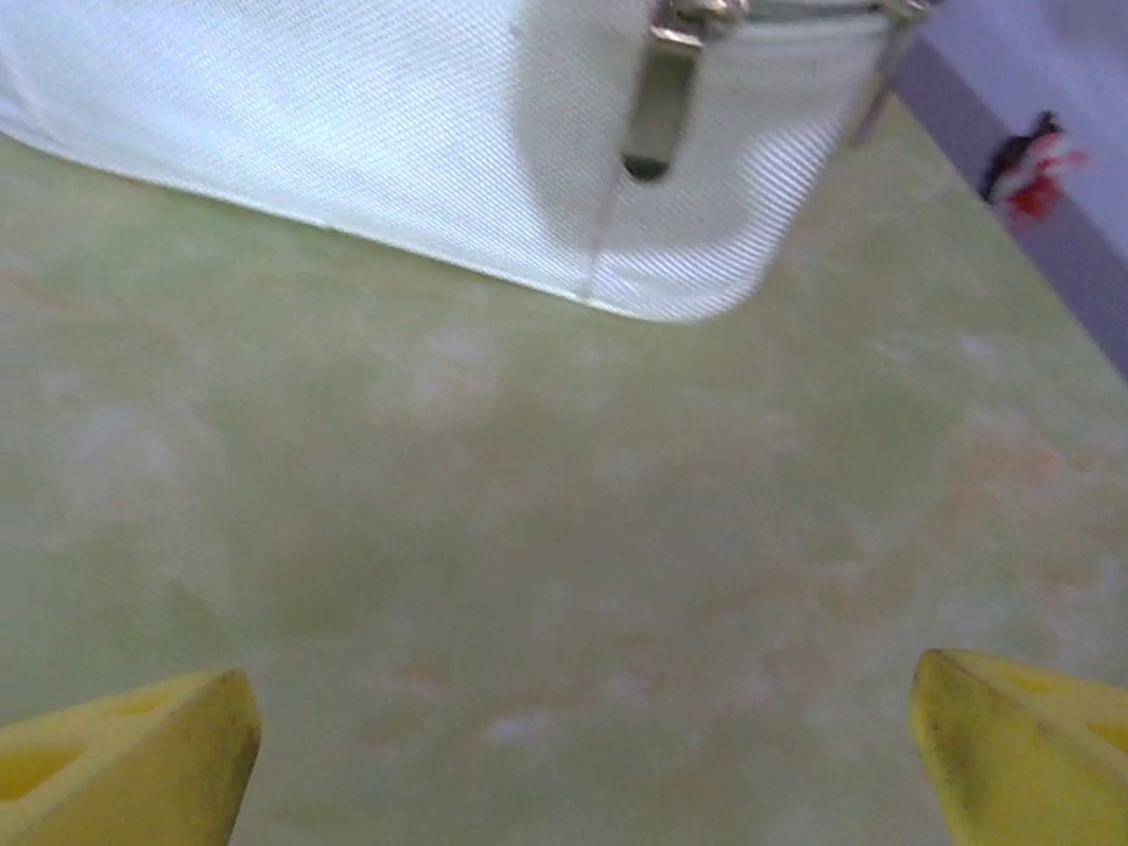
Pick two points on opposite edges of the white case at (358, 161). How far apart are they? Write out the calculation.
Physical size ≈ 21.1 cm
Edge pixels: (73, 161), (825, 161)
Size in the image = 825 - 73 = 752 px
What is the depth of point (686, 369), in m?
0.19
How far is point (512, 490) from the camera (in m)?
0.17
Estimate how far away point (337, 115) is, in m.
0.16
